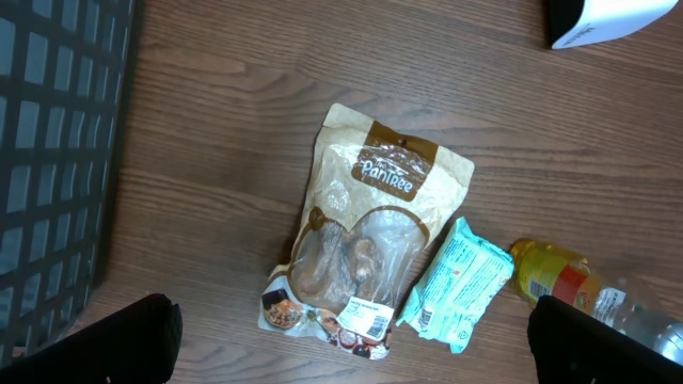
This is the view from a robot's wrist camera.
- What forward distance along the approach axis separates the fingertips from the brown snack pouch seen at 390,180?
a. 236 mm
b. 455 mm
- a
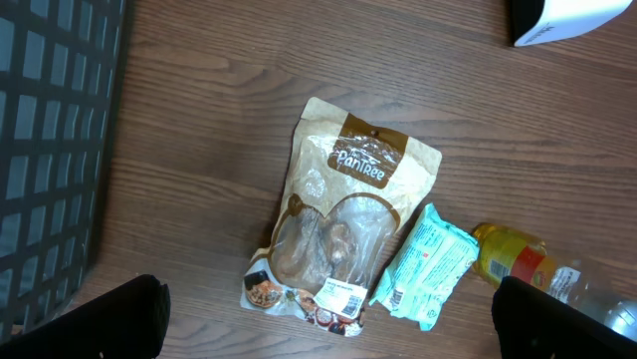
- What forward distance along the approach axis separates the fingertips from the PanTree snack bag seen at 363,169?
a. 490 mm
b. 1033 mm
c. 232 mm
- c
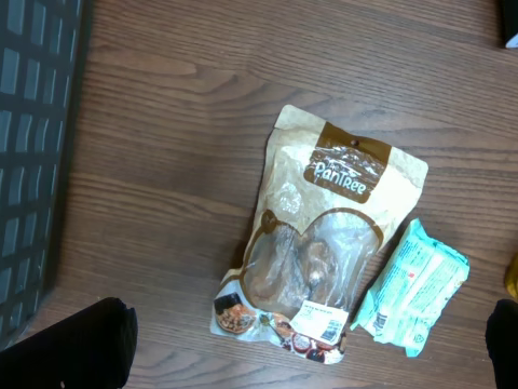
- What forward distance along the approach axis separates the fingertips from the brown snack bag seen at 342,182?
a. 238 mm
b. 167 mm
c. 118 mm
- a
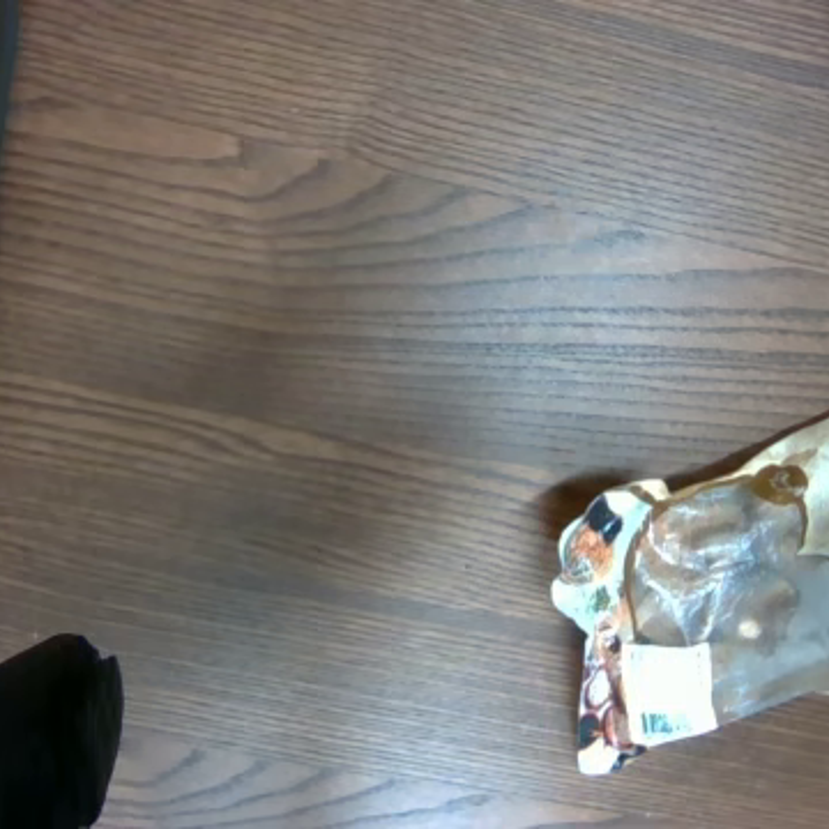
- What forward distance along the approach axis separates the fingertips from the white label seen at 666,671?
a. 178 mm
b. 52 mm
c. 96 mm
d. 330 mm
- a
